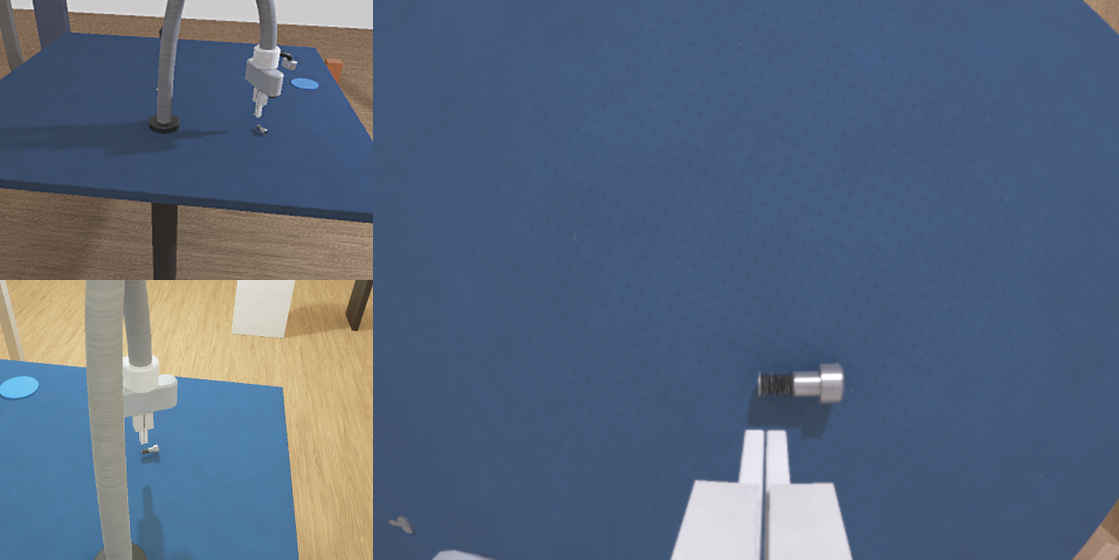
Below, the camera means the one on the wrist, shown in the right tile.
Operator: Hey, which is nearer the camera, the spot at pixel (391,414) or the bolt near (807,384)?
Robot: The bolt near (807,384) is closest.
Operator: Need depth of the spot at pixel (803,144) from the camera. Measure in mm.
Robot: Maybe 175 mm.
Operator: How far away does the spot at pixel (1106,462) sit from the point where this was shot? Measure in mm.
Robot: Looks like 179 mm.
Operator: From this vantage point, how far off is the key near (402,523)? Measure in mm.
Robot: It's 219 mm away.
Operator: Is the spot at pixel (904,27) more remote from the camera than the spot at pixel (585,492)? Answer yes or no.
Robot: no
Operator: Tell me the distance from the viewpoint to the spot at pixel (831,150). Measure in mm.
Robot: The spot at pixel (831,150) sits about 174 mm away.
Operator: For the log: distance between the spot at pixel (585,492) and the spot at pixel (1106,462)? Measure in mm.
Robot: Roughly 358 mm in a straight line.
